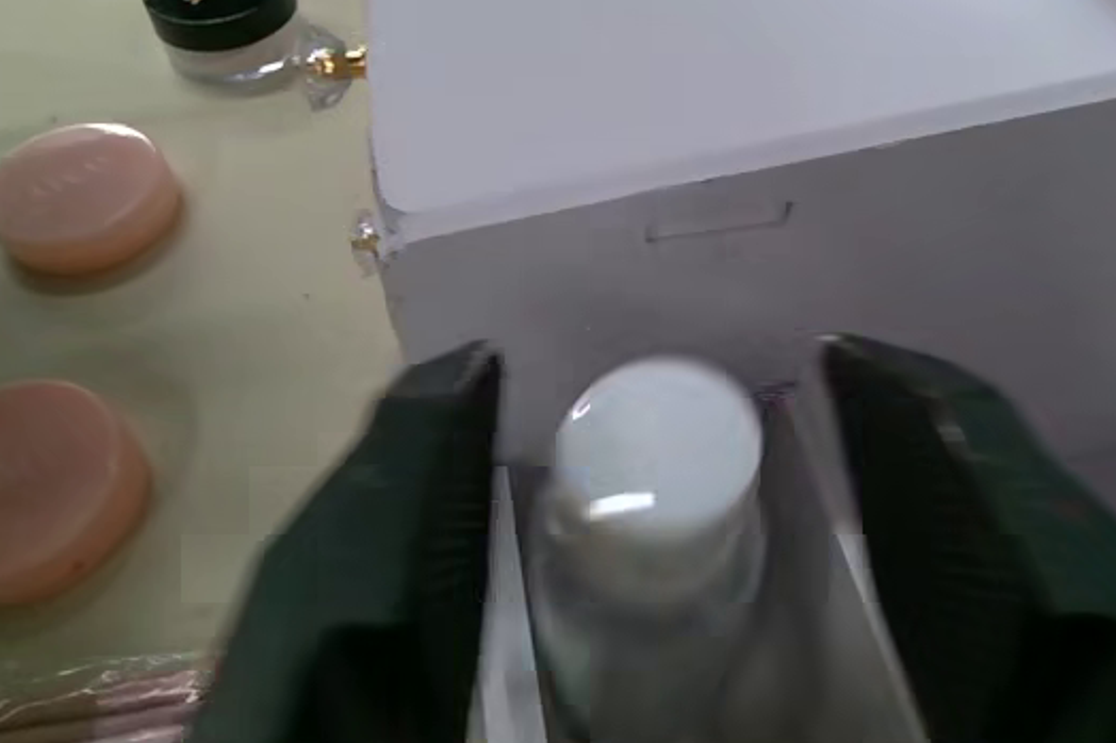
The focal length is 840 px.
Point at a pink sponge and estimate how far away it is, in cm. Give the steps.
Location: (28, 486)
Opposite edges: (29, 382), (29, 601)
Size in pixels = 601 − 382 = 219 px
Real size ≈ 5.4 cm
Depth = focal length × real size / size in pixels = 840 × 5.4 / 219 = 20.7 cm
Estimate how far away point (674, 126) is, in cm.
10.9
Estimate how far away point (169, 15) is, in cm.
29.2
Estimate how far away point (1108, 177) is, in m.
0.12
